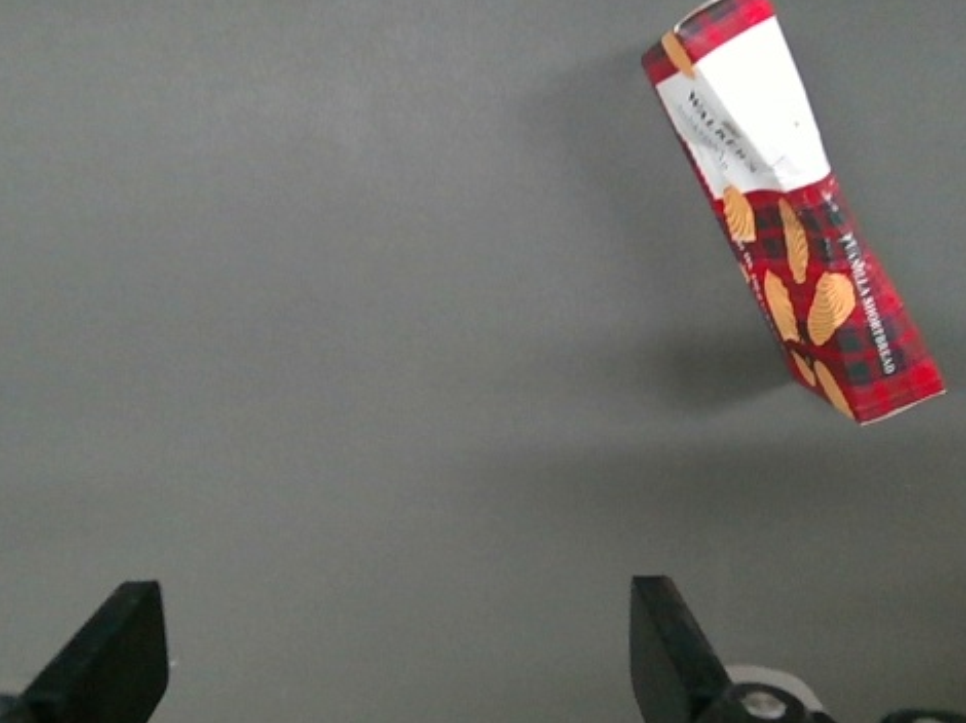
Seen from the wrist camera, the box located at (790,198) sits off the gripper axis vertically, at 7.9cm up.
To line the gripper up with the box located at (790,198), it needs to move 17.1cm to the right.
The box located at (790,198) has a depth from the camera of 36.7cm.
